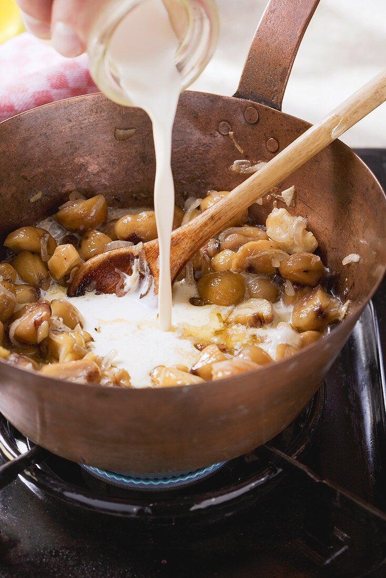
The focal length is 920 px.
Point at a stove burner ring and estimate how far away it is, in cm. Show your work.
Pixel: (153, 478)
Opposite edges: (82, 468), (222, 466)
Size in the image = √((222 − 82)² + (468 − 466)²) = 140 px
True size ≈ 6.4 cm
Depth = focal length × true size / size in the image = 920 × 6.4 / 140 = 42.1 cm
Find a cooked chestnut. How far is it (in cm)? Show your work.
Pixel: (258, 257)
Opposite edges: (233, 260), (287, 254)
Size in the image = √((287 − 233)² + (260 − 254)²) = 54 px
True size ≈ 3.0 cm
Depth = focal length × true size / size in the image = 920 × 3.0 / 54 = 51.1 cm
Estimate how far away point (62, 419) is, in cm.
36.0
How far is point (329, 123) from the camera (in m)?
0.463
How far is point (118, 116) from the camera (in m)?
0.530
